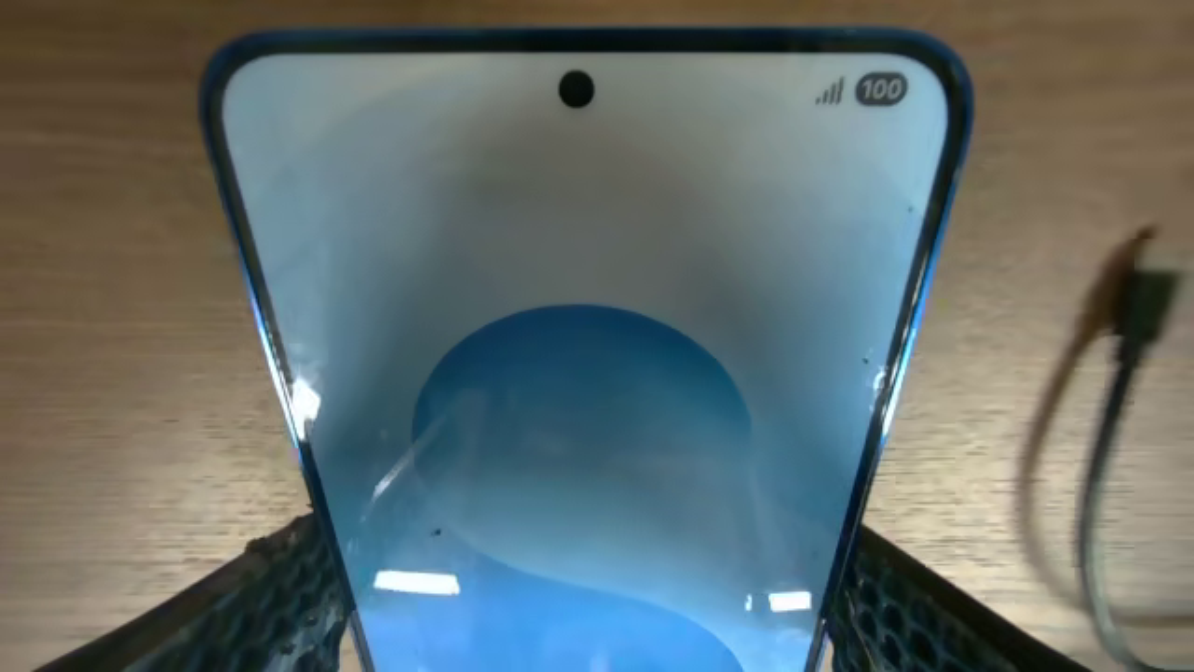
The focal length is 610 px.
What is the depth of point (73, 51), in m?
0.14
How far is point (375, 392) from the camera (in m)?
0.07
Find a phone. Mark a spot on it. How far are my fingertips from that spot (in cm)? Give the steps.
Where the fingertips would meet: pixel (591, 551), depth ≈ 9.5 cm
Phone: pixel (579, 280), depth ≈ 6.8 cm
Ahead = object depth - fingertip depth = 6.8 - 9.5 = -2.7 cm
Right of the fingertips ≈ -0.1 cm
Down from the fingertips ≈ -4.0 cm
Straight-line distance = √(ahead² + right² + down²) = √((-2.7)² + (-0.1)² + (-4.0)²) = 4.8 cm
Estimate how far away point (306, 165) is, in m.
0.06
